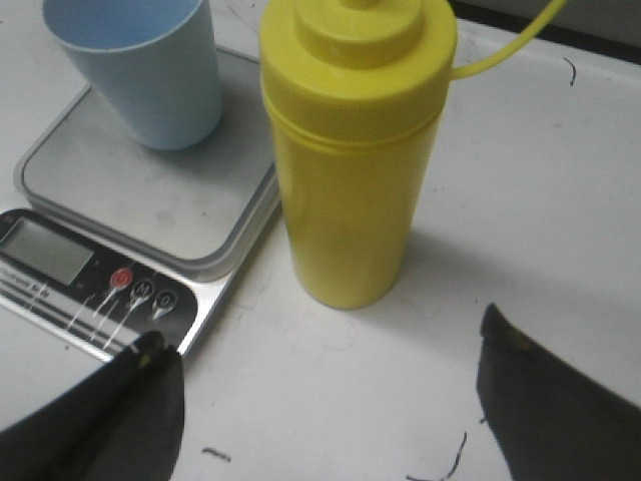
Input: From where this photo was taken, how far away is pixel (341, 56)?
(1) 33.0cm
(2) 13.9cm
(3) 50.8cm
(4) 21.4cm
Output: (2)
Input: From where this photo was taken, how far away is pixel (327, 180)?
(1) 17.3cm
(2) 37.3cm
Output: (1)
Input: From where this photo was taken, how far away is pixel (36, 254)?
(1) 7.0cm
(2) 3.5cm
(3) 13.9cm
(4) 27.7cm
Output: (4)
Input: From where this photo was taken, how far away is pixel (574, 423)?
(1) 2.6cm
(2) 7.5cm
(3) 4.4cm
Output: (2)
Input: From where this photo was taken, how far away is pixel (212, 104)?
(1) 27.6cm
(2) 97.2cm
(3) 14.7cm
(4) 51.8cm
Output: (1)
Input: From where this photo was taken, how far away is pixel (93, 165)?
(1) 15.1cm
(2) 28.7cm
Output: (2)
